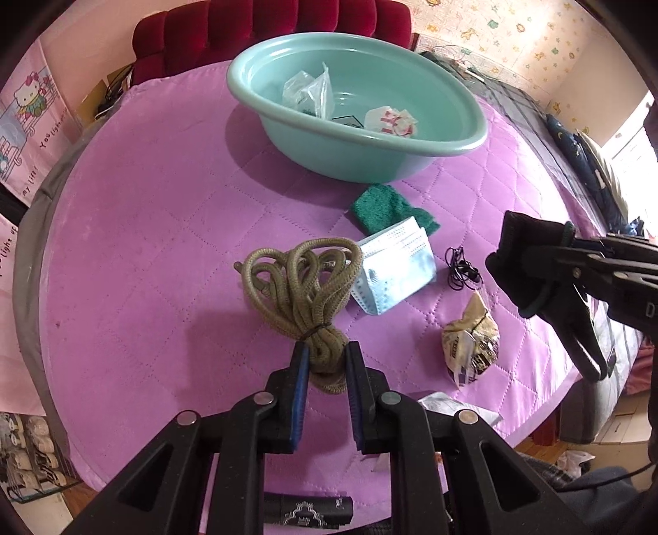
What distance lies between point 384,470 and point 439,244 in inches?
8.56

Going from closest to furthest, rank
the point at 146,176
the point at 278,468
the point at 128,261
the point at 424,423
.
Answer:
the point at 424,423, the point at 278,468, the point at 128,261, the point at 146,176

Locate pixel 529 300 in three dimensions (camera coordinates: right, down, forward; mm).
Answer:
(120, 9, 112)

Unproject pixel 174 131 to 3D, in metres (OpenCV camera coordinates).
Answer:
(-0.195, -0.200, 0.242)

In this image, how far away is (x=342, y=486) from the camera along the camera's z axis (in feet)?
0.520

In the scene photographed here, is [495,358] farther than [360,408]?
Yes

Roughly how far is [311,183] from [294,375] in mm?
200

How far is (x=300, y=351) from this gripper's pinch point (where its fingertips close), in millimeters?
22

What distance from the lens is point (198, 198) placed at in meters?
0.218

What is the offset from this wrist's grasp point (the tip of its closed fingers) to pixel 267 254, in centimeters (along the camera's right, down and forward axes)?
(-3.2, -5.2, 1.2)

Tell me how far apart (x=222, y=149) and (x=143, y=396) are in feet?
0.861

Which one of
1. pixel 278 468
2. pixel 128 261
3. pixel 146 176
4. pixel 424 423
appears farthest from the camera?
pixel 146 176

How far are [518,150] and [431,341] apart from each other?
0.409 m

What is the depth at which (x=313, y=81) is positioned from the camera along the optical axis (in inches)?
8.02

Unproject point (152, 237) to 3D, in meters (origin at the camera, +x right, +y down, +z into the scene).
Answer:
(-0.165, -0.046, 0.199)

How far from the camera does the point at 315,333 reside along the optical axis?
0.127 metres

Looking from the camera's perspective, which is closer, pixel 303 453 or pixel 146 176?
pixel 303 453

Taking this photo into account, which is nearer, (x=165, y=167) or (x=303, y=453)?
(x=303, y=453)

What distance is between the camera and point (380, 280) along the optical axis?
0.170 metres

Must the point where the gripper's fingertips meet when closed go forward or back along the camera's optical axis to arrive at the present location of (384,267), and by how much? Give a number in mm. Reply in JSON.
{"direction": "forward", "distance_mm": 51}

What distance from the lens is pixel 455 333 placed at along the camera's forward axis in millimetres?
181

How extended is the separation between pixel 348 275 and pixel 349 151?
0.351 feet

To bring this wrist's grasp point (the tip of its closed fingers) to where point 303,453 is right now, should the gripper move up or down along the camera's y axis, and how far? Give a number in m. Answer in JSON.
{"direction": "down", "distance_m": 0.096}

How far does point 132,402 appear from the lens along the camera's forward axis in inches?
6.07

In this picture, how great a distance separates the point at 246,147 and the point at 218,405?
25.9 centimetres

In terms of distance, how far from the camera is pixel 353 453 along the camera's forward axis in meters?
0.169

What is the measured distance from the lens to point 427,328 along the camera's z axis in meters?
0.208
